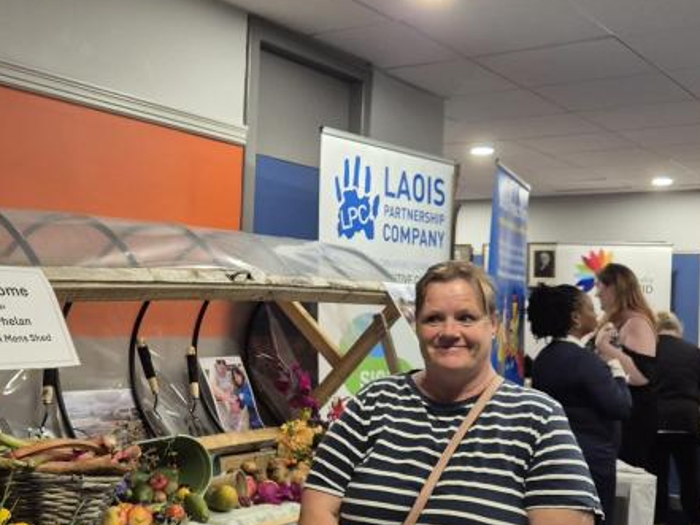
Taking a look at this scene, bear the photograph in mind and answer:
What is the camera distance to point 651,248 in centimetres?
883

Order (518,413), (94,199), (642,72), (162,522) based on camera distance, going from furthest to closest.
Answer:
(642,72), (94,199), (162,522), (518,413)

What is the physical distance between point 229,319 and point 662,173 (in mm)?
5594

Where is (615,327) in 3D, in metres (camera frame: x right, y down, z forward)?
(1.25, 0.31, 4.48)

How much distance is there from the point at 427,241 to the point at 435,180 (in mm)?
321

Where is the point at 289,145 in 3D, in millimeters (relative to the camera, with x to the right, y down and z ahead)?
(-288, -556, 4373)

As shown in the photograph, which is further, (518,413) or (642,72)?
(642,72)

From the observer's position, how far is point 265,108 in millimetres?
4227

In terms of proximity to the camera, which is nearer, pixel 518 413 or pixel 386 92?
pixel 518 413

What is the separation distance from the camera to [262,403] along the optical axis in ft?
11.3

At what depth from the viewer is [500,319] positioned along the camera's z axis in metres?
4.62

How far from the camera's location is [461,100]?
5519mm

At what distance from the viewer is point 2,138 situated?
293 centimetres

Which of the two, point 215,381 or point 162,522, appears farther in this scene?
point 215,381

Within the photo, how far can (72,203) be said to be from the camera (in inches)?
124

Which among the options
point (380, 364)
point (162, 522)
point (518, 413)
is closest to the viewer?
point (518, 413)

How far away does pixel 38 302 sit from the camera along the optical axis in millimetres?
1942

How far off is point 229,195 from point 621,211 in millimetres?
6557

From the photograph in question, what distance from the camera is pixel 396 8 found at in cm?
383

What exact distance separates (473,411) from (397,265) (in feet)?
8.98

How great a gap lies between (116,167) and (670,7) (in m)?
2.24

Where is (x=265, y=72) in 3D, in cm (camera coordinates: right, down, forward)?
(-39, -87, 421)

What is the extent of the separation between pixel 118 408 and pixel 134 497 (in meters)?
0.60
